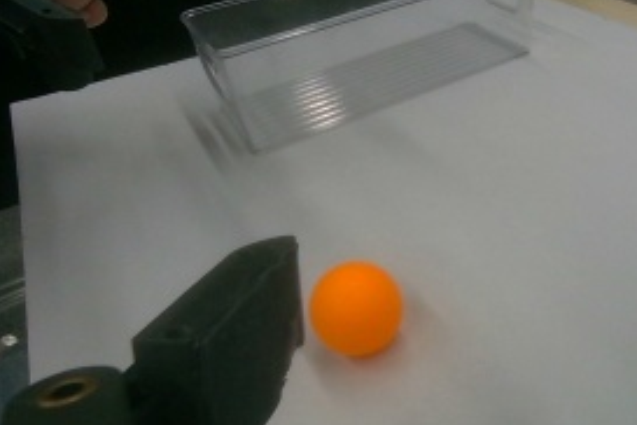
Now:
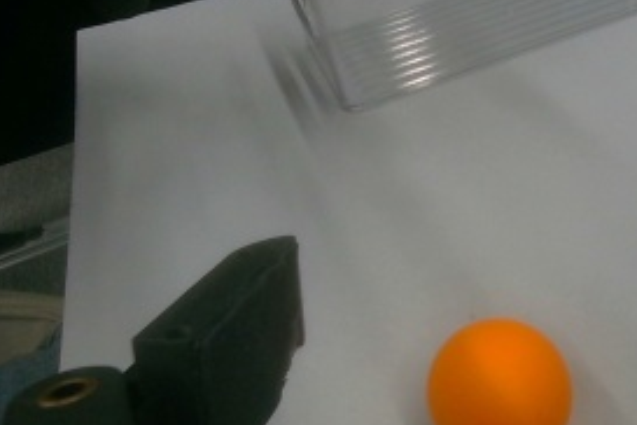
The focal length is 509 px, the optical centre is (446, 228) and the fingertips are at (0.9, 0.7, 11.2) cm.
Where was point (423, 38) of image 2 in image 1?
[313, 98]
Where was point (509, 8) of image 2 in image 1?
[380, 74]
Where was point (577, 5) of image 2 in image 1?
[431, 70]
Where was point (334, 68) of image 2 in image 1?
[243, 123]
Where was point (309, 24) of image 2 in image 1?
[221, 91]
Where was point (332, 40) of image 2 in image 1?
[240, 103]
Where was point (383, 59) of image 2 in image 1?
[282, 115]
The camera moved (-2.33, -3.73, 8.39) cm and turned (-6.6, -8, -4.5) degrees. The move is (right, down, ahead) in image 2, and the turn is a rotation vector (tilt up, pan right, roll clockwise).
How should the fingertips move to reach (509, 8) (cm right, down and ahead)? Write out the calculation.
In image 1: (380, 74)
Lens distortion: small
With the camera's turn undone = (380, 74) rotated by (6.6, 8, 4.5) degrees = (465, 7)
Shift in x = 465 − 509 = -44 px
Pixels from centre = 465 − 446 = 19 px
Depth = (focal length × move right − pixels from centre × move ahead) ÷ shift = (509 × (-2.33) − 19 × 8.39) ÷ (-44) = (-1185.97 − 159.41) ÷ (-44) = -1345.38 ÷ (-44) = 30.6 cm
Right of the camera = (x − centre x) × depth ÷ focal length = (509 − 446) × 30.6 ÷ 509 = 3.8 cm
Down from the camera = (y − centre y) × depth ÷ focal length = (8 − 228) × 30.6 ÷ 509 = -13.2 cm
Offset = (right, down, depth) − fingertips = (3.8, -13.2, 30.6) − (0.9, 0.7, 11.2) = (2.9, -13.9, 19.4) cm
Between the fingers? no
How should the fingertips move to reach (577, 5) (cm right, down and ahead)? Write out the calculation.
In image 1: (431, 70)
Lens distortion: small
With the camera's turn undone = (431, 70) rotated by (6.6, 8, 4.5) degrees = (519, 4)
Shift in x = 519 − 577 = -58 px
Pixels from centre = 519 − 446 = 73 px
Depth = (focal length × move right − pixels from centre × move ahead) ÷ shift = (509 × (-2.33) − 73 × 8.39) ÷ (-58) = (-1185.97 − 612.47) ÷ (-58) = -1798.44 ÷ (-58) = 31.0 cm
Right of the camera = (x − centre x) × depth ÷ focal length = (577 − 446) × 31.0 ÷ 509 = 8.0 cm
Down from the camera = (y − centre y) × depth ÷ focal length = (5 − 228) × 31.0 ÷ 509 = -13.6 cm
Offset = (right, down, depth) − fingertips = (8.0, -13.6, 31.0) − (0.9, 0.7, 11.2) = (7.1, -14.3, 19.8) cm
Between the fingers? no
